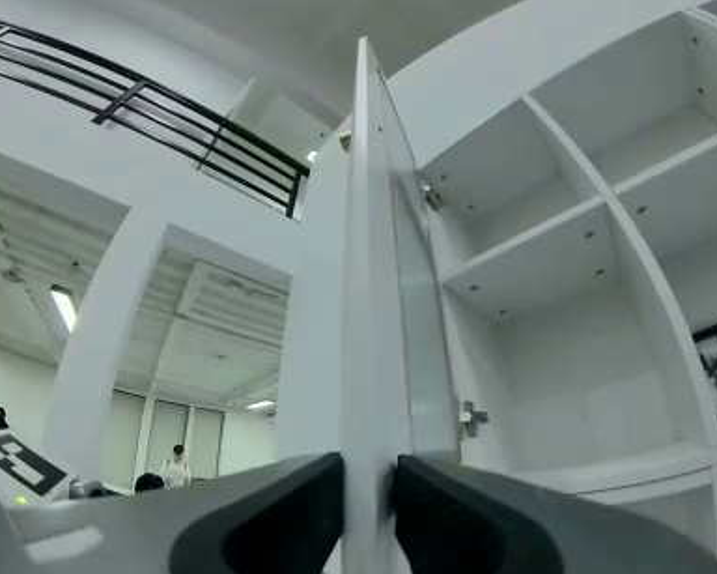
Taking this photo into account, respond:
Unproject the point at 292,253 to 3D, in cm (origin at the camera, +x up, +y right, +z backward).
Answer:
(21.8, -42.3, -178.8)

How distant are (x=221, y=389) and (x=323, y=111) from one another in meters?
4.700

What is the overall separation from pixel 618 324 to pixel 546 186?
0.373m

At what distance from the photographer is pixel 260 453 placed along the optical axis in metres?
5.735

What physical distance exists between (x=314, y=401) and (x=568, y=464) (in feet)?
2.955

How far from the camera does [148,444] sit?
4467 mm

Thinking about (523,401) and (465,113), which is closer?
(523,401)

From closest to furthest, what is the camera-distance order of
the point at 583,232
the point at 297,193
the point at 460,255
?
the point at 583,232 → the point at 460,255 → the point at 297,193

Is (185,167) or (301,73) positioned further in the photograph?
(301,73)

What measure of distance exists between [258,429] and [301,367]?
19.608 ft

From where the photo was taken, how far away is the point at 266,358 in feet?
11.040

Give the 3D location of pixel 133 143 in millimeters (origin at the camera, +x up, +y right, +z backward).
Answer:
(860, -1295, -1323)

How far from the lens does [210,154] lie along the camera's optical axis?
2.022 metres

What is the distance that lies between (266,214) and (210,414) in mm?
5861

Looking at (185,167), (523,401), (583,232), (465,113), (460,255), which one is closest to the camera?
(583,232)

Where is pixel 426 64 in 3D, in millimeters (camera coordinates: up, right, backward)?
(1325, 384, -1436)

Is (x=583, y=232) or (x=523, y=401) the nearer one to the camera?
(x=583, y=232)

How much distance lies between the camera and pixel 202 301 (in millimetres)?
2246

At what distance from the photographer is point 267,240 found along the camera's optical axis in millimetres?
1696

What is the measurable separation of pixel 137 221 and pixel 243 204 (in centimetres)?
62.8

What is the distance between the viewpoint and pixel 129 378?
4026 mm

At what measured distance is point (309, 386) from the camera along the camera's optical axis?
1133mm

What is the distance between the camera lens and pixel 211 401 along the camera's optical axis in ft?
17.025
